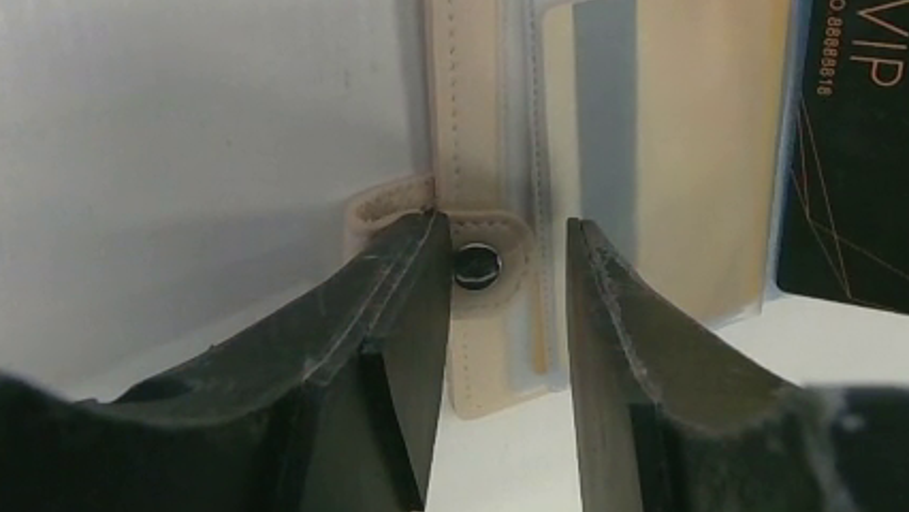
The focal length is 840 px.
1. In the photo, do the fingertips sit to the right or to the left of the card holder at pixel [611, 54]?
Left
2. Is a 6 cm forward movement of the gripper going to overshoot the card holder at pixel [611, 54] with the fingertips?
Yes
